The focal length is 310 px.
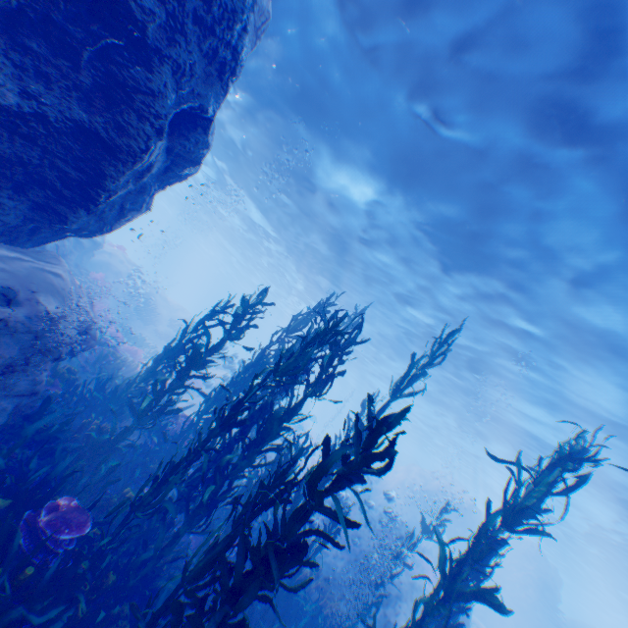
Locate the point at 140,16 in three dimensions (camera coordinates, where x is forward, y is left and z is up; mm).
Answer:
(4703, 2594, 4461)

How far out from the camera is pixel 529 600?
26.3 m

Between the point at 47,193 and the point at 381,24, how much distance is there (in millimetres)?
8494

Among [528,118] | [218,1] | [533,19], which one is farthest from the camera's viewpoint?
[528,118]

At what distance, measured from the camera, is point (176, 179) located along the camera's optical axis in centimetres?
780

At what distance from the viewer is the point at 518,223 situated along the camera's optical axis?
30.0 ft

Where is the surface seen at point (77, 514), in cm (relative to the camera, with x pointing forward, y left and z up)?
(476, 359, -304)

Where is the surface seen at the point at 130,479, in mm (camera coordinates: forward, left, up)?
(7621, 4465, -4013)

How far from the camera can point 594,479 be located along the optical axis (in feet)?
57.5

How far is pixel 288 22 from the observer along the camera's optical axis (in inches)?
381

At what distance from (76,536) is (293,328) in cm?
639

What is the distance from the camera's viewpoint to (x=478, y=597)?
5051 mm

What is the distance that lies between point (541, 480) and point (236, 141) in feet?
65.8

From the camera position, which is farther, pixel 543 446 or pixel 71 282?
pixel 543 446

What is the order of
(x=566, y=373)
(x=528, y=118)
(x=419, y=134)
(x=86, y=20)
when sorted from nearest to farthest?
(x=86, y=20), (x=528, y=118), (x=419, y=134), (x=566, y=373)

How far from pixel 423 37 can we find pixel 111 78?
6.80m

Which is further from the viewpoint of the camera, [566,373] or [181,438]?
[566,373]

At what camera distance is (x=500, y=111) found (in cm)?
732

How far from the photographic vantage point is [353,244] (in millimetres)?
17375

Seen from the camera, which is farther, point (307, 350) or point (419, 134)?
point (419, 134)

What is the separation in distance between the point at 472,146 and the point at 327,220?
9726 mm

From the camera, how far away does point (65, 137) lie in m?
5.25

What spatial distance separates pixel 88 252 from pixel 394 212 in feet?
56.7
